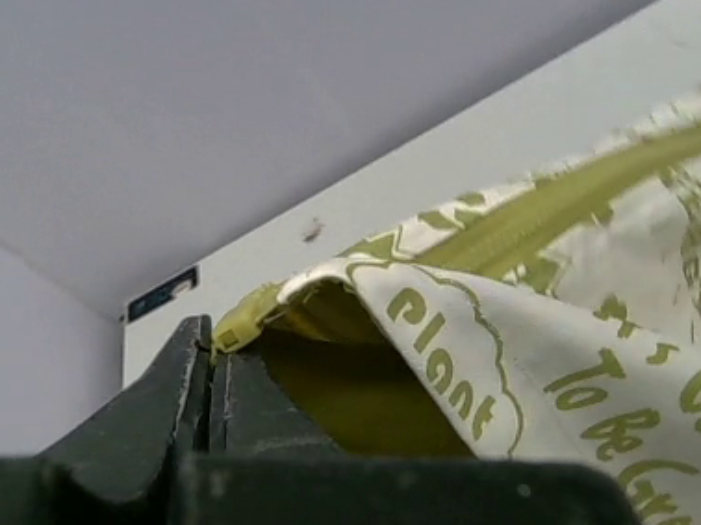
The z-distance from the camera to the small dark label seen at (160, 295) is 85.2 cm.
The surface at (99, 75) has a depth from the camera of 65.1 cm.
The estimated depth of the surface at (470, 128) from the camera is 74.5 cm.
The surface at (43, 392) and the surface at (253, 435) differ in depth, and the closer of them is the surface at (253, 435).
The surface at (344, 225) appears at a camera distance of 75.9 cm.
The depth of the surface at (36, 429) is 68.6 cm.
